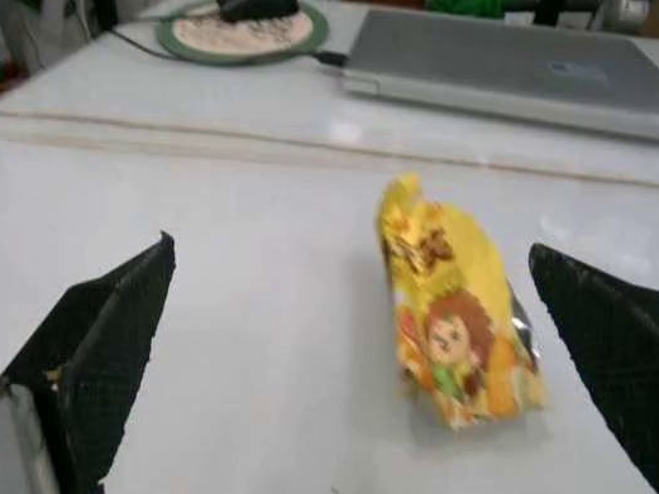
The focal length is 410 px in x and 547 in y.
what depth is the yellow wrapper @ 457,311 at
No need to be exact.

18cm

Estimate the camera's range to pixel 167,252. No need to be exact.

11cm

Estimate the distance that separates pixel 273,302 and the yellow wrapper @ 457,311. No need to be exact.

9cm

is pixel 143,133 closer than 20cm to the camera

no

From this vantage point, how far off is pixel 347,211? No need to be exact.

27cm

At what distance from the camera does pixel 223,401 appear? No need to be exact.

18cm

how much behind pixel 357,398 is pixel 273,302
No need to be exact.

3cm

